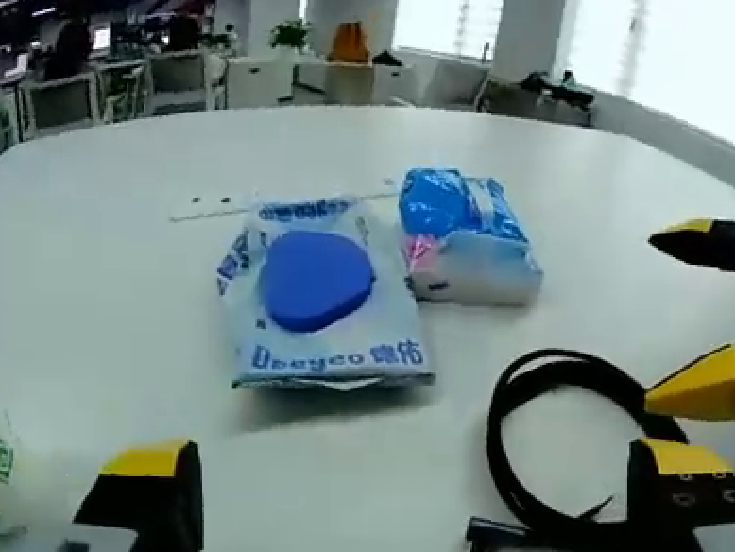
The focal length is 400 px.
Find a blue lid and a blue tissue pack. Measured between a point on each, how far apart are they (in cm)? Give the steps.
Blue lid: pixel (322, 292), depth ≈ 25.1 cm
Blue tissue pack: pixel (465, 231), depth ≈ 28.7 cm
Gap across the image ≈ 10.4 cm
Depth gap = 28.7 - 25.1 = 3.6 cm
Distance = √(gap across the image² + depth gap²) = √(10.4² + 3.6²) = 11.0 cm
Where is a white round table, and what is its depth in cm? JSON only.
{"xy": [91, 188], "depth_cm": 36.3}
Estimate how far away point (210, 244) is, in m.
0.309
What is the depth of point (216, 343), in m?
0.219
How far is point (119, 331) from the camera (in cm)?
20.2
